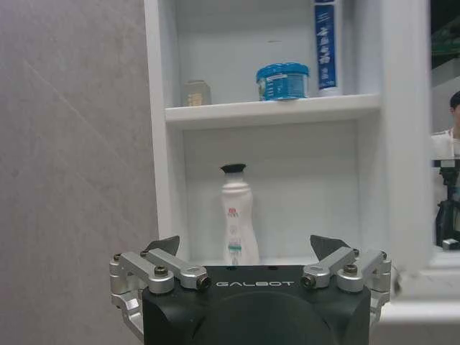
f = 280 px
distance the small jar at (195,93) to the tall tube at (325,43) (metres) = 0.194
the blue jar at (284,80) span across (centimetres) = 6.2
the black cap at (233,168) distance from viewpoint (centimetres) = 37.5
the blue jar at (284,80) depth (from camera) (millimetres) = 340
